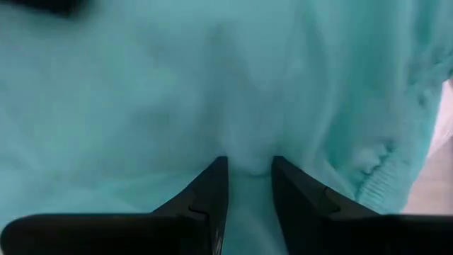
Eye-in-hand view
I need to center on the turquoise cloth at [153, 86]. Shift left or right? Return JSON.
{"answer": "left"}
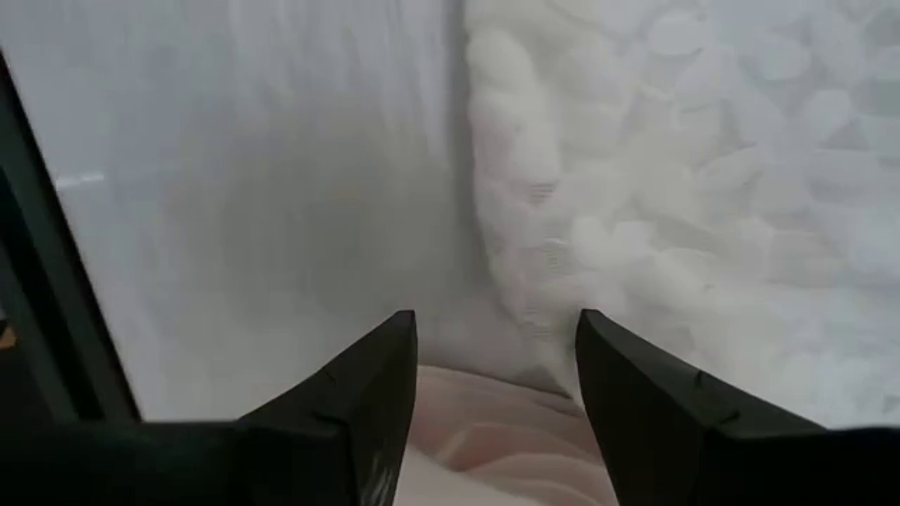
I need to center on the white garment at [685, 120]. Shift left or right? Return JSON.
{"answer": "right"}
